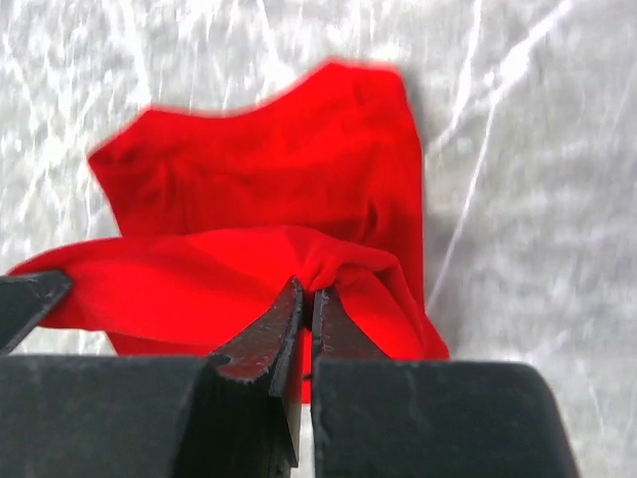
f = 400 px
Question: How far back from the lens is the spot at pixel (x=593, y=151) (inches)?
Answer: Around 9.0 in

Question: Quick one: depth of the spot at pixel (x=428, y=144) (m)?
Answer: Around 0.255 m

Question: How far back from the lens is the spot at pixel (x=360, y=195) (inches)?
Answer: Around 10.5 in

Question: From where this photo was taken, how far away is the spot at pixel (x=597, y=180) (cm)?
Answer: Around 22.9 cm

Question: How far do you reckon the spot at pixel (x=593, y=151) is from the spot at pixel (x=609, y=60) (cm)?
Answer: Around 5.0 cm

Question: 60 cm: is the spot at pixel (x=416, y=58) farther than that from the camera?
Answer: No

